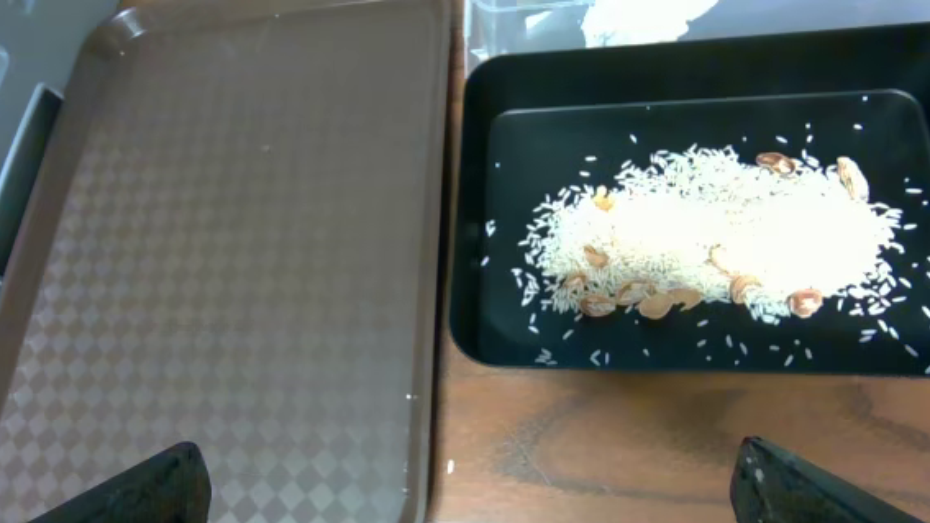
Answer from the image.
Please tell me if, in the camera image, the end effector must shift up or down to be aimed at the black tray at pixel (735, 92). -> up
Which side would I find the black tray at pixel (735, 92) on relative to my fingers, left or right? -> right
how far ahead of the gripper tips is the black tray at pixel (735, 92) along its axis
Report lengths in cm. Just the number. -> 27.2
